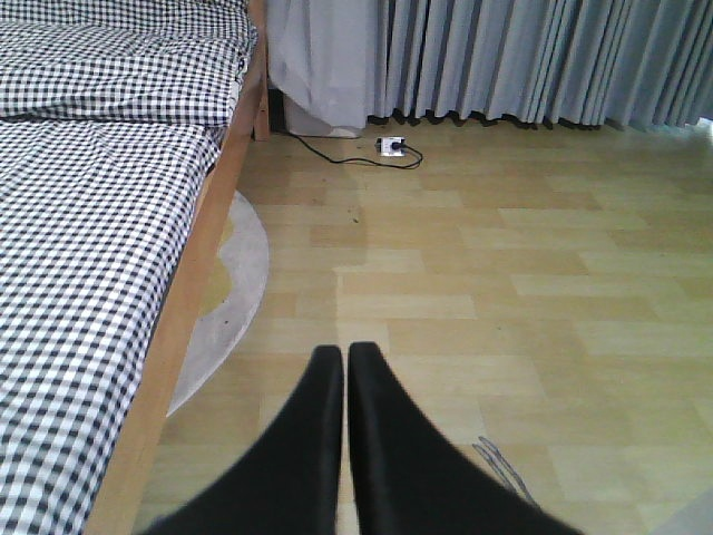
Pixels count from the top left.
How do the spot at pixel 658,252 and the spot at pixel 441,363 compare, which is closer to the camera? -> The spot at pixel 441,363
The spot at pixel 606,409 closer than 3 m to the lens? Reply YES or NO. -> YES
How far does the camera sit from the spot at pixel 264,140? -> ~2.25 m
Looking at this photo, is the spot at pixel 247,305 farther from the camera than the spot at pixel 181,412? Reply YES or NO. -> YES
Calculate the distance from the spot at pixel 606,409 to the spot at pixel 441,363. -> ~0.38 m
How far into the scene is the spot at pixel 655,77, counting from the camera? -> ~2.58 m
